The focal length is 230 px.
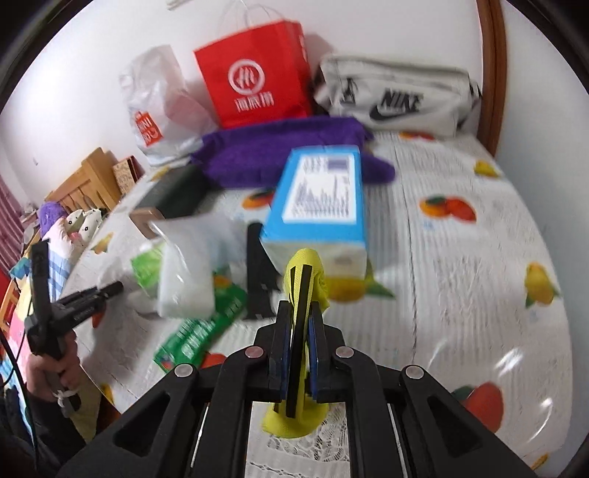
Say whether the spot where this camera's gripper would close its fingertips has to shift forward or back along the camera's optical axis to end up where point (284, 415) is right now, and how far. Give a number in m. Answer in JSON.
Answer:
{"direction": "back", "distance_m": 0.044}

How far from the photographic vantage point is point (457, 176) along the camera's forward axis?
0.941 ft

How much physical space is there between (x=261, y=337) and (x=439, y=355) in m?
0.150

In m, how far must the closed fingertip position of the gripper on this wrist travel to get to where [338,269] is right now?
0.085

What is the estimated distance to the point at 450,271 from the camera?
19.2 cm

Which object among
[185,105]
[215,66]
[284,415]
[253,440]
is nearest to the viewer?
[284,415]

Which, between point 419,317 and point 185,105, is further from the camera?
point 185,105

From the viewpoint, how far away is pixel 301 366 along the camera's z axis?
94 mm

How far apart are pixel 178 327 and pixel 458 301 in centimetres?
28.4

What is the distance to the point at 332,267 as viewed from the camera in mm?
204

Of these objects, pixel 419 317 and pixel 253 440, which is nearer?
pixel 253 440

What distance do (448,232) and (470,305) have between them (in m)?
0.093

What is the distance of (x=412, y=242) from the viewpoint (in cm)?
22.5

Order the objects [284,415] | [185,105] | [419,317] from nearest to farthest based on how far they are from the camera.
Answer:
[284,415]
[419,317]
[185,105]

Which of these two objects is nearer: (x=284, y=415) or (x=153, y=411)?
(x=153, y=411)

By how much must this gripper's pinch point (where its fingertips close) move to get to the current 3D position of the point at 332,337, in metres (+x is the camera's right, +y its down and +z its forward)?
(0.013, 0.001, -0.038)

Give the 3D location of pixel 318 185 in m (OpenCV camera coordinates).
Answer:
(0.020, -0.064, 0.219)

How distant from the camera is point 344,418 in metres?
0.132

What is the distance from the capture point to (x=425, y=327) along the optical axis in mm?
165

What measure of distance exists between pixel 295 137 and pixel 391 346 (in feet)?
1.400

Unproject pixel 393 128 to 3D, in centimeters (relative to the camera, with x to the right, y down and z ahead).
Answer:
(19.5, -25.3, 39.3)

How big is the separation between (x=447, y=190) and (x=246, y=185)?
303 millimetres

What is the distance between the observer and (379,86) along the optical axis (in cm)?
33.9

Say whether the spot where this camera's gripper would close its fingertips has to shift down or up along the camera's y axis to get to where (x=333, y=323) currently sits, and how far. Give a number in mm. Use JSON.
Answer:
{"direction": "down", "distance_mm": 26}

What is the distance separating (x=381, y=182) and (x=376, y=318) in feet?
0.653

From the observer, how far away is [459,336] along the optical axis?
15.0cm

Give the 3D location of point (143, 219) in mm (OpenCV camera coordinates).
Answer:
(-229, -45, 275)
